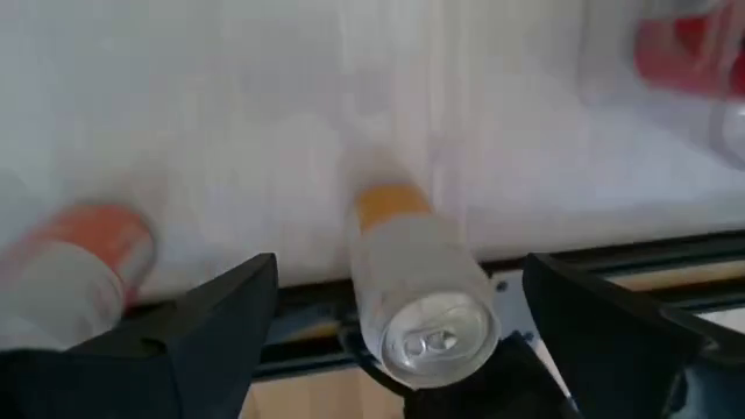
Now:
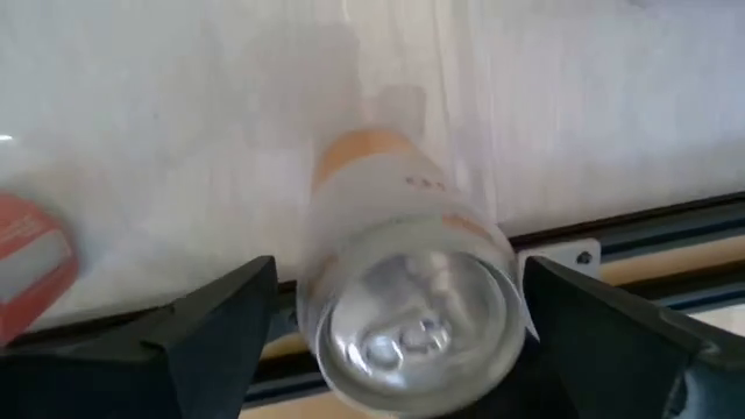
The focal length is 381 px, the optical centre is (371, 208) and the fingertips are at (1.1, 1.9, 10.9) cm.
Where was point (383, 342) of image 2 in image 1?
[416, 341]
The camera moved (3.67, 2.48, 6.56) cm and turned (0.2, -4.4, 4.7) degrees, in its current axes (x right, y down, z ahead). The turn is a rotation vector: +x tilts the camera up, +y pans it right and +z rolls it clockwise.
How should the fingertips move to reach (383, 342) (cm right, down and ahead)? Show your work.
Same point in image 1: (416, 341)
Lens distortion: small
With the camera's turn undone = (416, 341) rotated by (-0.2, 4.4, -4.7) degrees = (457, 339)
Disparity in x = 457 - 383 = 74 px
Pixels from centre = 457 - 371 = 86 px
Depth = (focal length × move right - pixels from centre × move ahead) / disparity = (381 × 3.67 - 86 × 6.56) / 74 = (1398.27 - 564.16) / 74 = 834.11 / 74 = 11.3 cm
Right of the camera = (x - centre x) × depth / focal length = (383 - 371) × 11.3 / 381 = 0.4 cm
Down from the camera = (y - centre y) × depth / focal length = (342 - 208) × 11.3 / 381 = 4.0 cm
Offset = (right, down, depth) - fingertips = (0.4, 4.0, 11.3) - (1.1, 1.9, 10.9) = (-0.7, 2.1, 0.4) cm
Between the fingers? no
